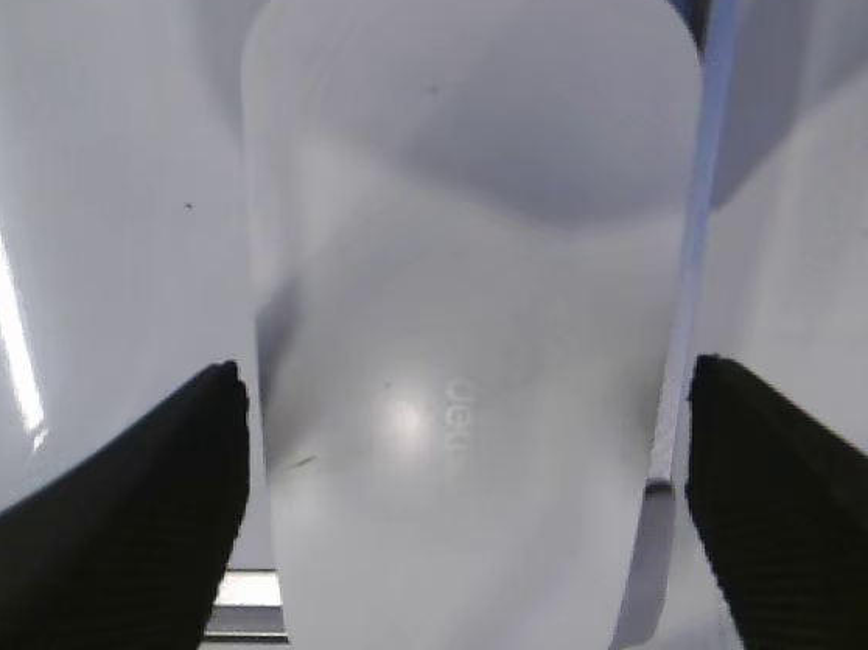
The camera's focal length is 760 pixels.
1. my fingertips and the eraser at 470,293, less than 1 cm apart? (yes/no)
no
